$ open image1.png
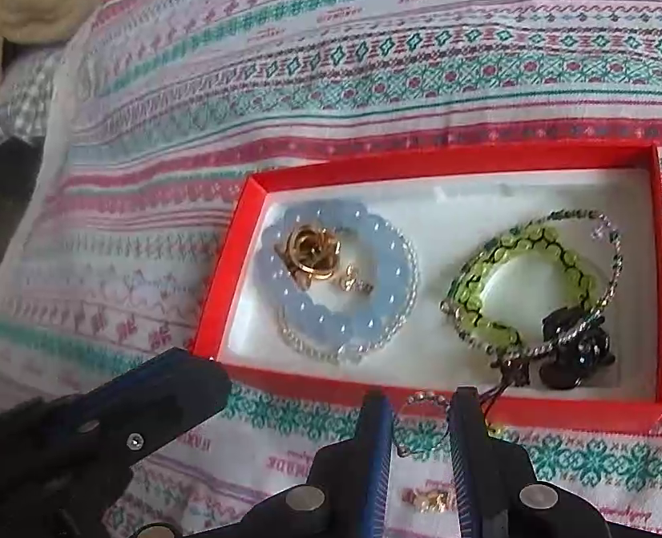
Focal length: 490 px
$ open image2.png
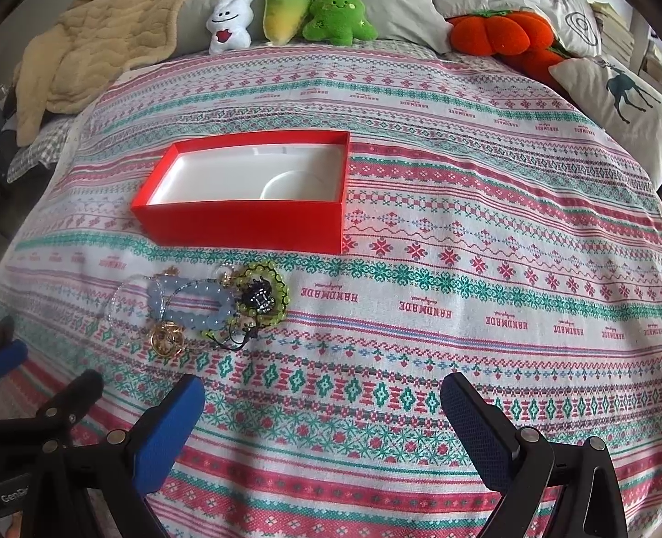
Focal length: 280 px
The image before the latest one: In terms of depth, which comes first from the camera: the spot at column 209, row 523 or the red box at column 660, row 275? the red box at column 660, row 275
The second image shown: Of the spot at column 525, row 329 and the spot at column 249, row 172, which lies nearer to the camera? the spot at column 525, row 329
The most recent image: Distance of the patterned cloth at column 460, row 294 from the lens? 20.4 centimeters
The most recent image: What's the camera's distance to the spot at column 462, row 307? 20.0 centimeters
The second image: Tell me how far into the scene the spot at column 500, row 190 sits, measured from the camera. 26.2 centimeters
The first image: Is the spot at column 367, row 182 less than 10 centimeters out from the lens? no
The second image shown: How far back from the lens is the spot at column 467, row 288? 20.7 centimeters
